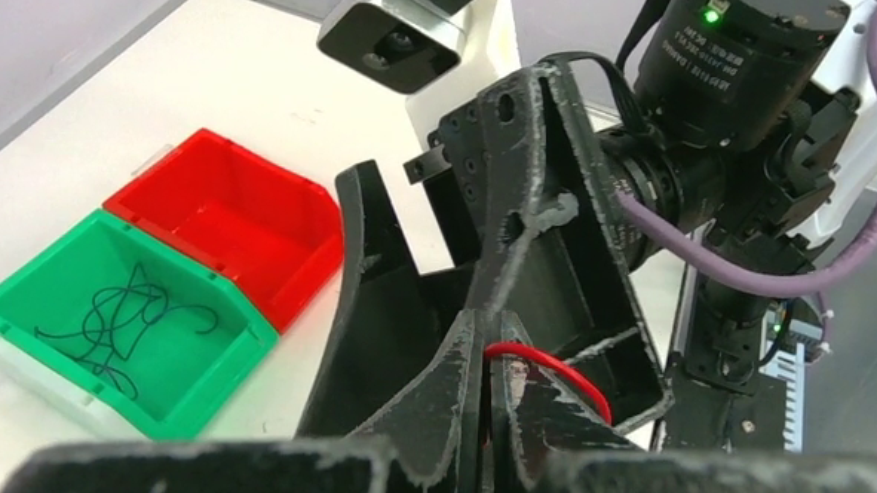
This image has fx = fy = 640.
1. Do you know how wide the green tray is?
Approximately 120 mm
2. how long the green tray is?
Approximately 183 mm
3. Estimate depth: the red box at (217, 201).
Approximately 642 mm
